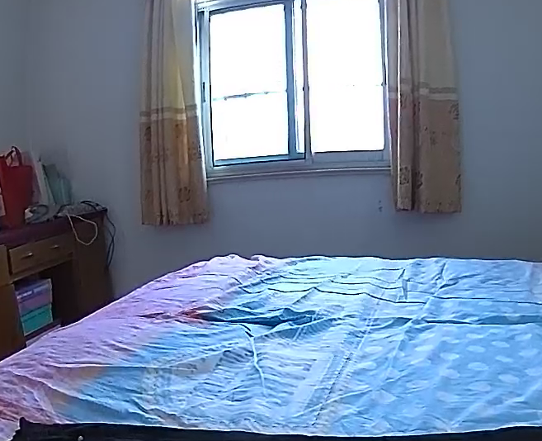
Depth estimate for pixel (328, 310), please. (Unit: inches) The distance from the camera to pixel (328, 310) is 42.4 inches.
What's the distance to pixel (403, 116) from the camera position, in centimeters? The z-distance from the camera to pixel (403, 116) is 227.5 centimeters.
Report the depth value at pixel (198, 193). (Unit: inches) From where the picture was taken, pixel (198, 193) is about 104.7 inches away.
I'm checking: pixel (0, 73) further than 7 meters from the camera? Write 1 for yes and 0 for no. 0
